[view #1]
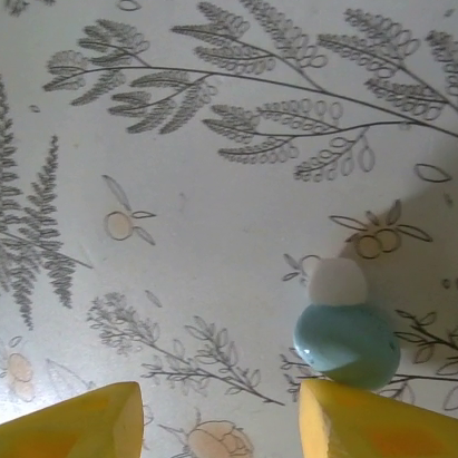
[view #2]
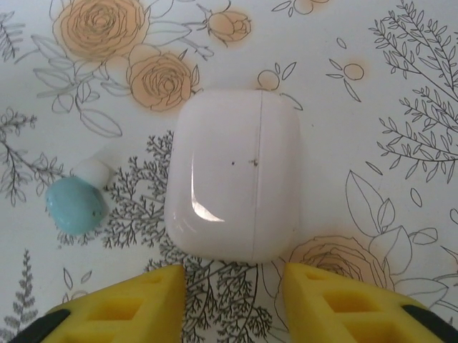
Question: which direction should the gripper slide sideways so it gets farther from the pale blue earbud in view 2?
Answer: right

